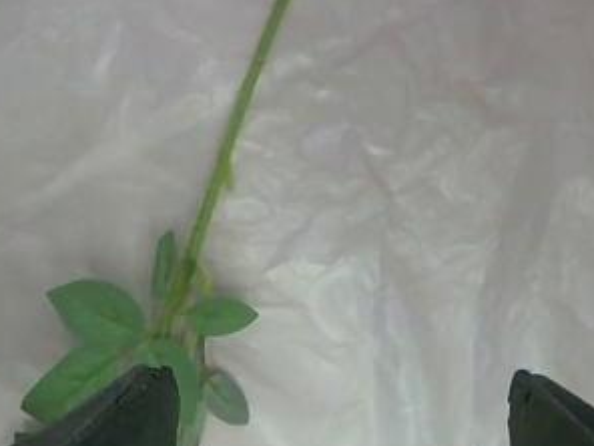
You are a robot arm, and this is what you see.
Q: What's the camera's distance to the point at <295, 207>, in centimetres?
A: Approx. 39.5 cm
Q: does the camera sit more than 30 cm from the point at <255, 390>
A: Yes
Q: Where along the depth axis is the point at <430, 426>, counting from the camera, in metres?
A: Approx. 0.398 m
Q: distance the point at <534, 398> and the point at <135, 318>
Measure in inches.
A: Approx. 10.1 in
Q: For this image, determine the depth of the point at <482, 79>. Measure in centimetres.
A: Approx. 41.0 cm
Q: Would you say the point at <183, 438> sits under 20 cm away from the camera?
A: No
